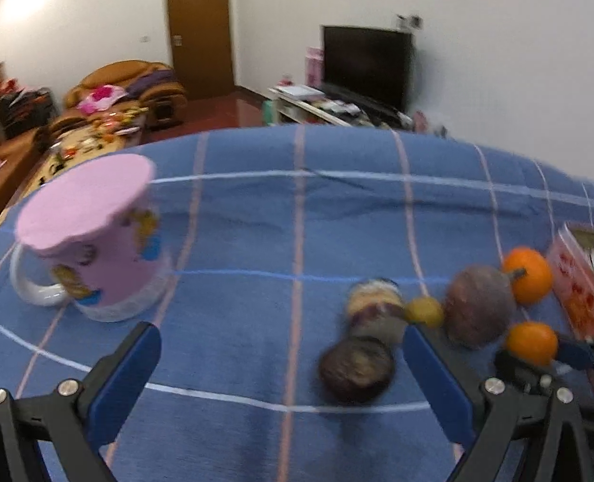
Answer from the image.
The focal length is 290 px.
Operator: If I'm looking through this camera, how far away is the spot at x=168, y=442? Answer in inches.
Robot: Depth: 4.3 in.
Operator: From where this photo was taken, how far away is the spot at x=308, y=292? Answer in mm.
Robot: The depth is 189 mm.
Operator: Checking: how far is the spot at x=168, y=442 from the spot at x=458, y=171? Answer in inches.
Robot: Estimated: 11.4 in.
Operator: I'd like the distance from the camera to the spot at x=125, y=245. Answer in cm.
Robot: Its depth is about 14.1 cm.
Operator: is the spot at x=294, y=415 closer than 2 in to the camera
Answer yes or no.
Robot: no
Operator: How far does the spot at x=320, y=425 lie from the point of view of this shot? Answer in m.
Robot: Roughly 0.123 m from the viewpoint.
